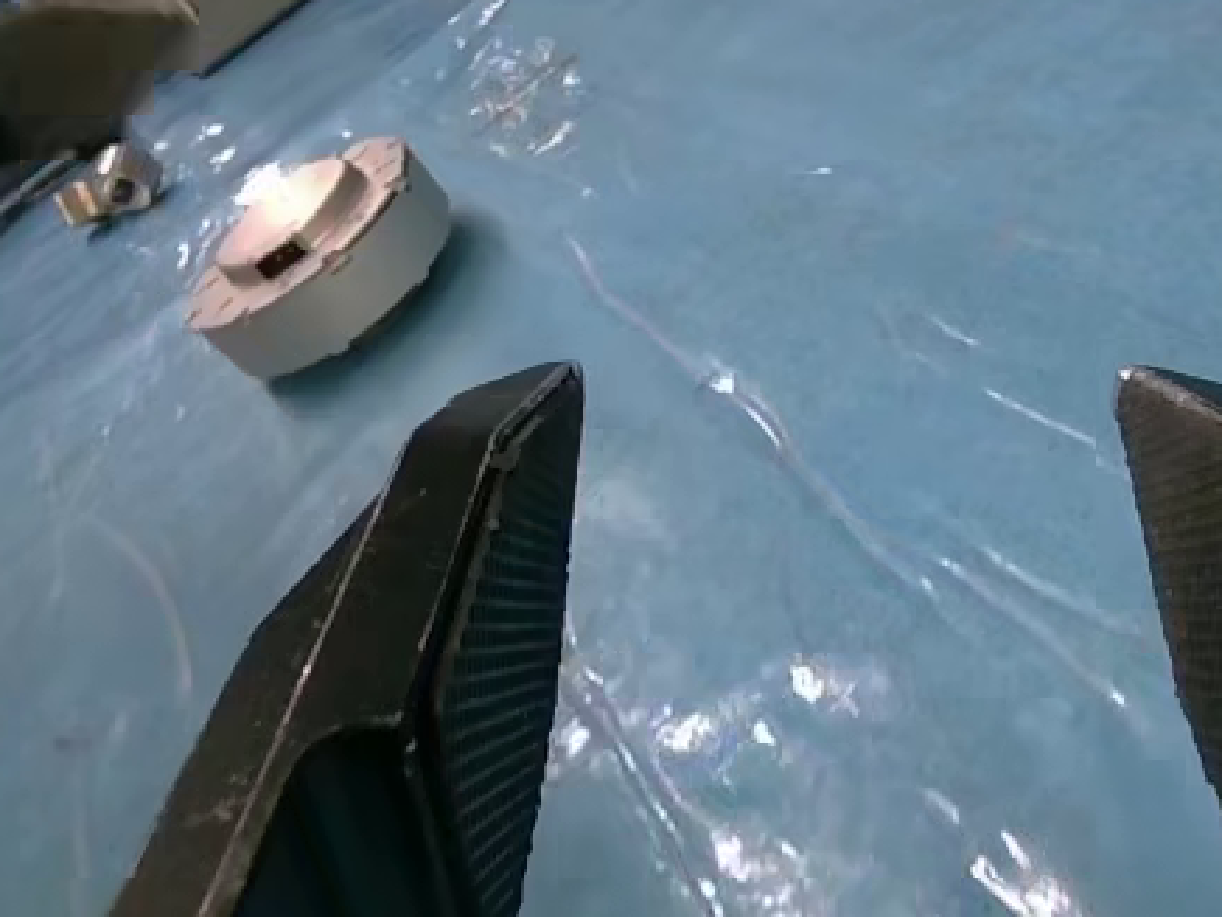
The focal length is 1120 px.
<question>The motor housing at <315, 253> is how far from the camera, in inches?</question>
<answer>12.8 inches</answer>
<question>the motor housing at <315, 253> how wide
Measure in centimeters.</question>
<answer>8.1 centimeters</answer>
